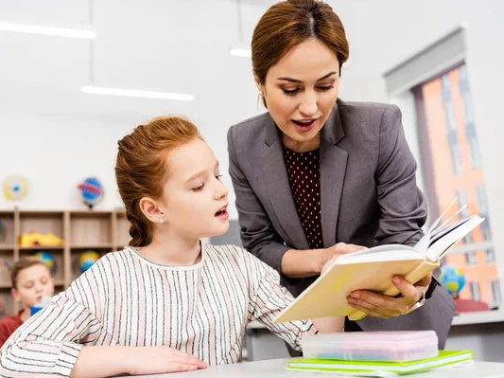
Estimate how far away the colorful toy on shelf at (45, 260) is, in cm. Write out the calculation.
Edge pixels: (35, 253), (53, 270)
True span ~ 27.0 cm
Span in the image = sqrt((53 - 35)**2 + (270 - 253)**2) = 25 px
Focal length ~ 580 px
Distance = focal length * true span / span in the image = 580 * 27.0 / 25 = 626.4 cm
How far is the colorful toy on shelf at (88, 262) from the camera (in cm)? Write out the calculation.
Edge pixels: (78, 257), (99, 257)
True span ~ 23.5 cm
Span in the image = 99 - 78 = 21 px
Distance = focal length * true span / span in the image = 580 * 23.5 / 21 = 649.0 cm
